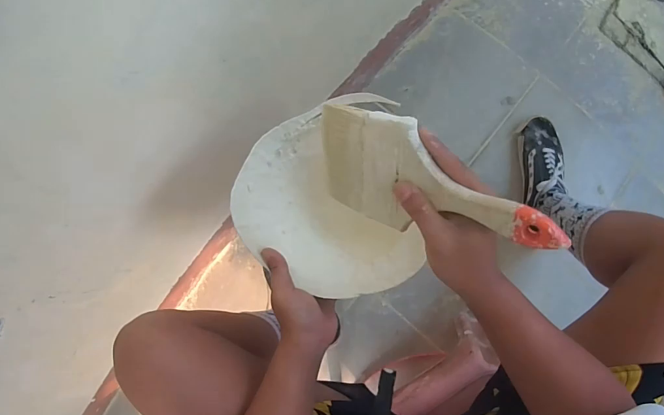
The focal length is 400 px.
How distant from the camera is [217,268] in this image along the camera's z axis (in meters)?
0.834

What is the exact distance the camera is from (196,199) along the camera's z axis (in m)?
0.596

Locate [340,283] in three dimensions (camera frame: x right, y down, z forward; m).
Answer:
(0.009, 0.081, 0.424)

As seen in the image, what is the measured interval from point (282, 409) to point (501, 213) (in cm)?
26.7

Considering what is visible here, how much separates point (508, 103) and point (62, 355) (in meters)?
0.969

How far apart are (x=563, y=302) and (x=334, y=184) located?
0.609 metres

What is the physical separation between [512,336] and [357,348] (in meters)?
0.509

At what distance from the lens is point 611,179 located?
0.715 metres

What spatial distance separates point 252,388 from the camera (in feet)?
1.303

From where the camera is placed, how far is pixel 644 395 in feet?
0.956

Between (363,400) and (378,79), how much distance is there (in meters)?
0.630

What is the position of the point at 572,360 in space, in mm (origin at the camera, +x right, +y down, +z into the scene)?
(203, 125, 277)

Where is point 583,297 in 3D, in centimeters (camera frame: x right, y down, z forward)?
(49.8, 16.9, 67.1)

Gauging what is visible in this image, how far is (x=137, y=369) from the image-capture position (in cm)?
35.7

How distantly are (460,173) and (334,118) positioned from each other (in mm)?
111

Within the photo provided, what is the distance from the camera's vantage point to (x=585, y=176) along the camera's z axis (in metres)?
0.728

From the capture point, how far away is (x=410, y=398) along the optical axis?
540 mm

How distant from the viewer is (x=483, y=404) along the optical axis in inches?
16.50
